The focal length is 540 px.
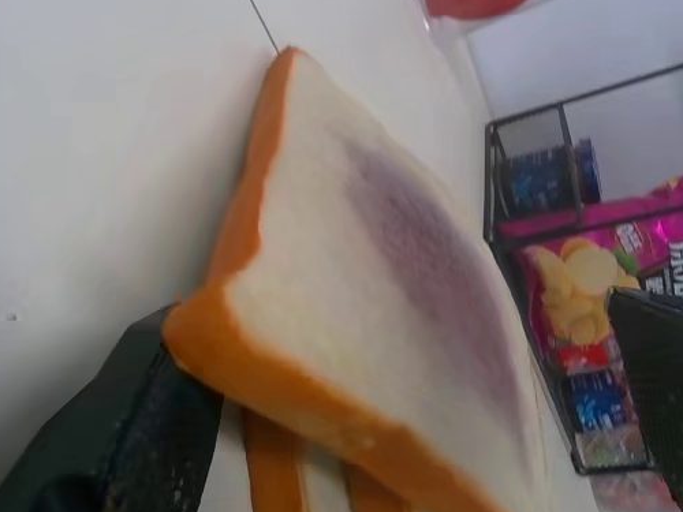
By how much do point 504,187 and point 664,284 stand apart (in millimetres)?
141

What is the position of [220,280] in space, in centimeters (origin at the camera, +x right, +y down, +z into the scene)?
(-1.5, 0.3, 7.1)

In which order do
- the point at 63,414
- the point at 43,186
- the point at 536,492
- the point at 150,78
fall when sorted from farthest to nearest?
the point at 536,492 → the point at 150,78 → the point at 43,186 → the point at 63,414

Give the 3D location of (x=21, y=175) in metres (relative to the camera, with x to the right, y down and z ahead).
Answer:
(-0.048, -0.012, 0.084)

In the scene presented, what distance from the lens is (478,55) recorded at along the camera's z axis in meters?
0.531

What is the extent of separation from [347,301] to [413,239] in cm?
5.3

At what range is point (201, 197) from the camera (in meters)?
0.115

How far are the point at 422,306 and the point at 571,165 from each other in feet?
1.191

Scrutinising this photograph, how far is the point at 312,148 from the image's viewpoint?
116 mm

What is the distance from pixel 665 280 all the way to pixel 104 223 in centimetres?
38.8

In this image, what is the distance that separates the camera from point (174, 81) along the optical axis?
0.117 m

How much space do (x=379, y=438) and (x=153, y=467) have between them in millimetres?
33

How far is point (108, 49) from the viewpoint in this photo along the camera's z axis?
4.12 inches

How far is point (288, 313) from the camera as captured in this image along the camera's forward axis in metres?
0.075

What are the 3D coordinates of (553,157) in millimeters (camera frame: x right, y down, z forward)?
(176, -82, 441)

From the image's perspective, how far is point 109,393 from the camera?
0.215 feet

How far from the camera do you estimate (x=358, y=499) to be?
101mm

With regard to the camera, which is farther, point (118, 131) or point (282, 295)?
point (118, 131)

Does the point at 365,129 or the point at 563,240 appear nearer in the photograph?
the point at 365,129

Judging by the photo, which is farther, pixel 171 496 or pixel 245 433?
pixel 245 433

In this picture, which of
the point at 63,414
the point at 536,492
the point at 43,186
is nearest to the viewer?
the point at 63,414

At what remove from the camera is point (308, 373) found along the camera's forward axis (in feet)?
0.237

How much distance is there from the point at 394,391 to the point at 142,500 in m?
0.040
